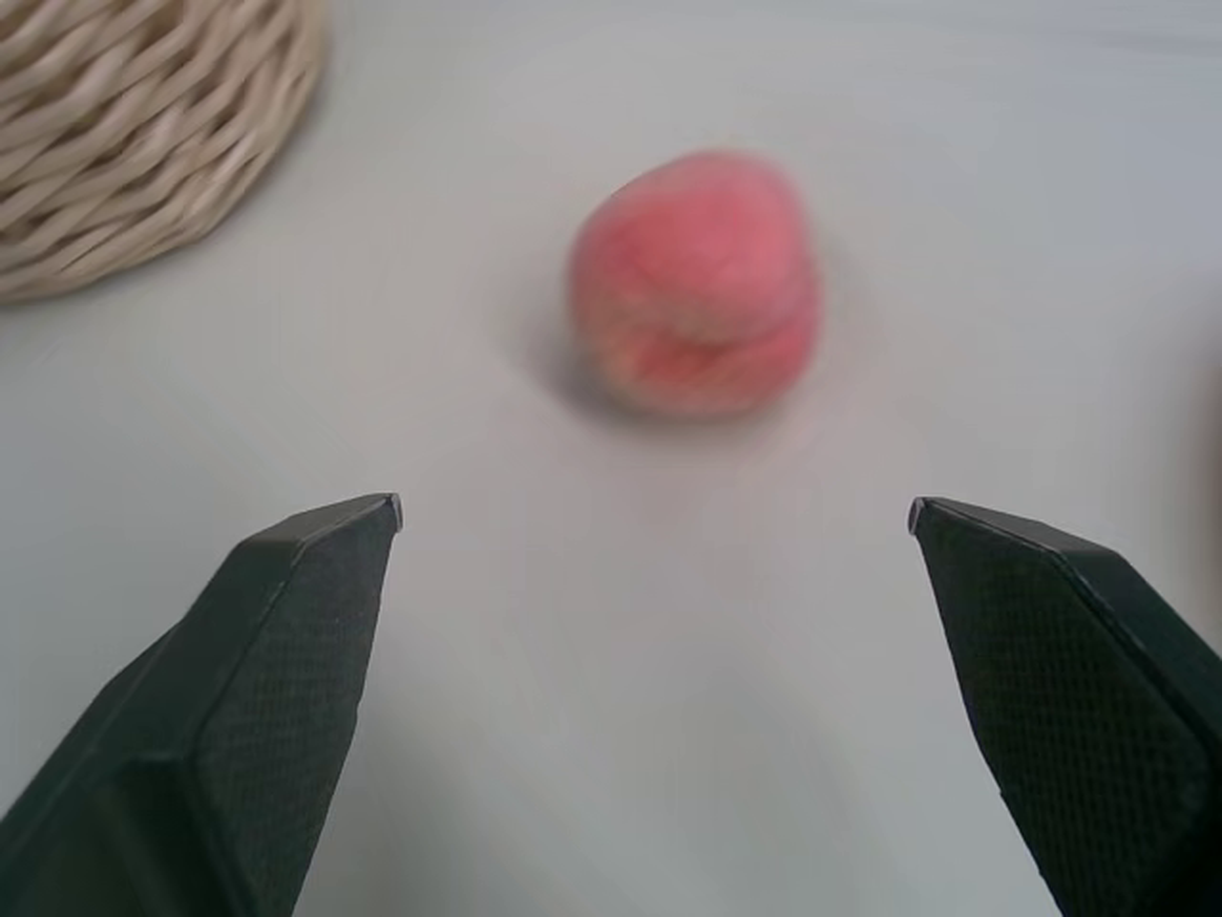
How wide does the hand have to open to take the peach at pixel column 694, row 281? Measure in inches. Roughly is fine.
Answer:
About 2 in
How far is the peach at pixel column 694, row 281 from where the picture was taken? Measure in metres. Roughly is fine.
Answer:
About 0.15 m
